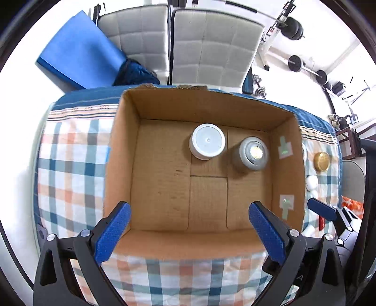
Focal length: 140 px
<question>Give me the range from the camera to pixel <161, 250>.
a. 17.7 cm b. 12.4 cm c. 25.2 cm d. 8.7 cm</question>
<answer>a</answer>
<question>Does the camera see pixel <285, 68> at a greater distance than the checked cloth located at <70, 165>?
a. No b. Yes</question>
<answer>b</answer>
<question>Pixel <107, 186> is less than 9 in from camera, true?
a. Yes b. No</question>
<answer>a</answer>
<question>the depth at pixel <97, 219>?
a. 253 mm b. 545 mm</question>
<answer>a</answer>
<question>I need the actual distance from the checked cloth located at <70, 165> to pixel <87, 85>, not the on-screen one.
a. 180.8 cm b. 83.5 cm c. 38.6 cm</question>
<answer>c</answer>
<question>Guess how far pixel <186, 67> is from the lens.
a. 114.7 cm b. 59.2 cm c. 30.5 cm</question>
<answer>b</answer>
